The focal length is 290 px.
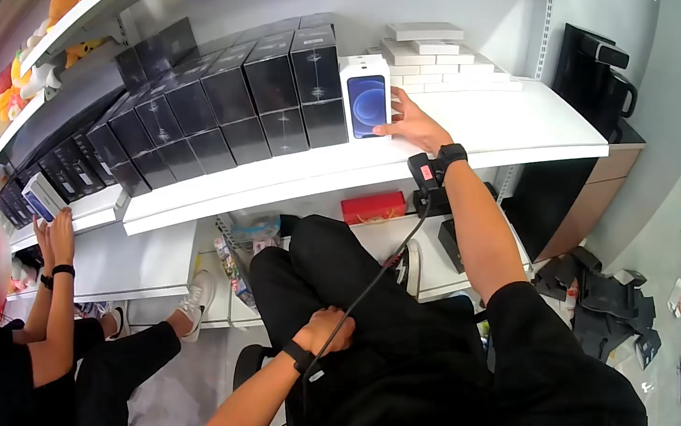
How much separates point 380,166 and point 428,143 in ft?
0.304

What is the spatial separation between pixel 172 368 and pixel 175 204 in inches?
41.57

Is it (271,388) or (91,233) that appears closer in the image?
(271,388)

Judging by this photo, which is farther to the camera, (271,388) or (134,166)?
(134,166)

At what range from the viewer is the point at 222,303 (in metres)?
1.043

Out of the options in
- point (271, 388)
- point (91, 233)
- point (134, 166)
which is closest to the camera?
point (271, 388)

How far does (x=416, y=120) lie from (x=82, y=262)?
4.190 ft

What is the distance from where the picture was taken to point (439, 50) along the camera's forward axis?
587 mm

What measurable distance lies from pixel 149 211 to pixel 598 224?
6.042ft

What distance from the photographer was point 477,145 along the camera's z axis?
0.585 m

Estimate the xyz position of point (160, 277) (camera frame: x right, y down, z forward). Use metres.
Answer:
(-0.581, 0.199, 0.786)

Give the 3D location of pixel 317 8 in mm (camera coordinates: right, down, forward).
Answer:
(-99, -839, 965)

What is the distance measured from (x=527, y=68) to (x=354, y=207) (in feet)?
2.855

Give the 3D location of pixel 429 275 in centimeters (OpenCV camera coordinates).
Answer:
(33.7, 23.3, 104.0)

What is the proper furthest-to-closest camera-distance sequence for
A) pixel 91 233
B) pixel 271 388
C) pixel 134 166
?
pixel 91 233 → pixel 134 166 → pixel 271 388

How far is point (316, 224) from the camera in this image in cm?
65.1

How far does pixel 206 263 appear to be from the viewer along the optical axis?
1145 mm

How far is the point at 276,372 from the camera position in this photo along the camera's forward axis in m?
0.368

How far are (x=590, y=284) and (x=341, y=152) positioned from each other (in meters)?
1.363

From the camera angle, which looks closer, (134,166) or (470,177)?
(470,177)

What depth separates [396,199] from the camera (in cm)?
113.9

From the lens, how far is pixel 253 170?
0.522 m

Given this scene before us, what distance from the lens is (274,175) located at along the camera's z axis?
50.2 centimetres
